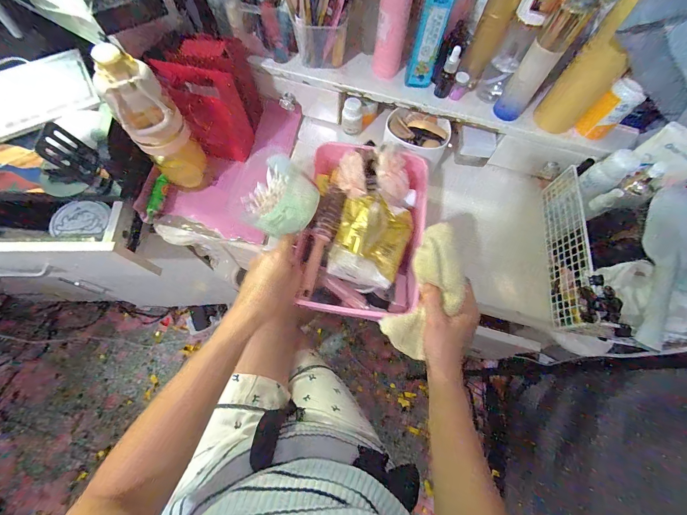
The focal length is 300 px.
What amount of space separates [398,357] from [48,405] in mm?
1302

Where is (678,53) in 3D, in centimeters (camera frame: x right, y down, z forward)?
(40.4, -24.7, 35.8)

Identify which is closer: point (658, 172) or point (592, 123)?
point (658, 172)

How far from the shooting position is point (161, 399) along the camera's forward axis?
0.31m

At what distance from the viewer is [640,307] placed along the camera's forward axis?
38.7 centimetres

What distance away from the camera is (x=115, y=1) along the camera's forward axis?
0.39m

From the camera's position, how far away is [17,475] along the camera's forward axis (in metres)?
0.96

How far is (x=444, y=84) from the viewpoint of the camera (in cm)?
49.0

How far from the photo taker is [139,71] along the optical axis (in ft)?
1.19

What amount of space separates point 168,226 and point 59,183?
156mm

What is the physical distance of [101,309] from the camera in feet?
3.91

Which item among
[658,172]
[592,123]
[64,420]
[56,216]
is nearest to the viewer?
[658,172]

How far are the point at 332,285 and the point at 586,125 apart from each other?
0.46 meters

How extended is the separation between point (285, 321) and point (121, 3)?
54.7cm

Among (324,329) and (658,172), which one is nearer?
(658,172)

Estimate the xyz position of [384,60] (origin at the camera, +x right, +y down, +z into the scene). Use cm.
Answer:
(6.8, -33.3, 50.0)

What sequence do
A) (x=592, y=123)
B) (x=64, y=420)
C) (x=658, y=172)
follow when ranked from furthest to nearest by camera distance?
(x=64, y=420) → (x=592, y=123) → (x=658, y=172)

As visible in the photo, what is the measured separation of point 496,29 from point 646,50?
17.8 centimetres

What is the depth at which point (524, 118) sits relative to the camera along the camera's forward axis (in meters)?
0.49

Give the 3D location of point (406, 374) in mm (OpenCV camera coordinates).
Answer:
(120, 222, 564)

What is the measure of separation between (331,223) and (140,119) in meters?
0.31

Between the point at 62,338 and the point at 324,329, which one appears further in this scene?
the point at 62,338

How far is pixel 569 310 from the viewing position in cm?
43.5
